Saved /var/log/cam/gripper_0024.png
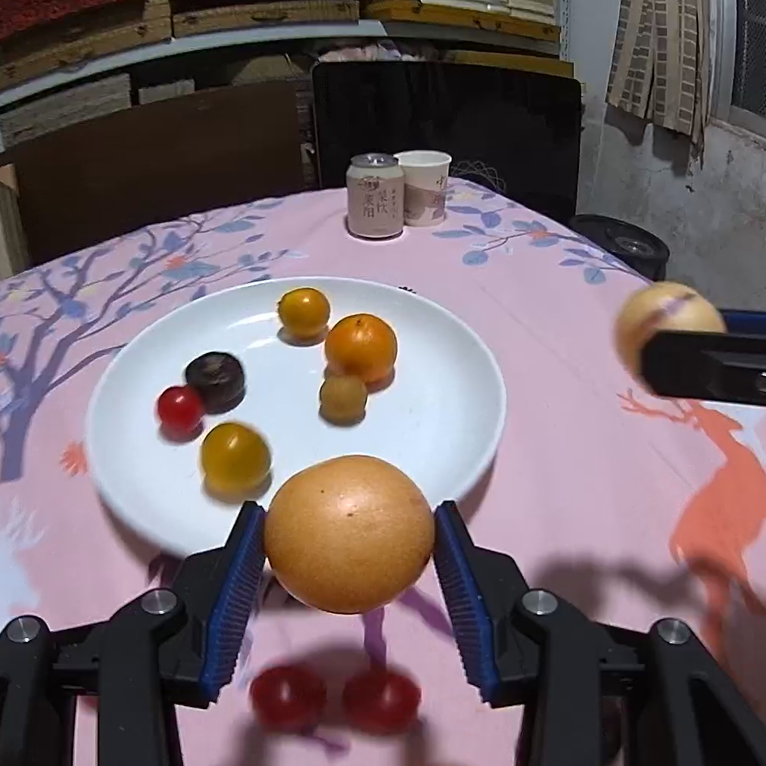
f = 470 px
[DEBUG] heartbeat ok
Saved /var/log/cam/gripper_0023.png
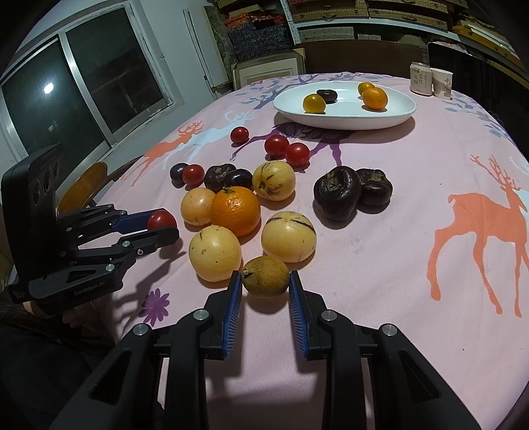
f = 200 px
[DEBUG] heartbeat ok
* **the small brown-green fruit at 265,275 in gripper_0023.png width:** 2.7 centimetres
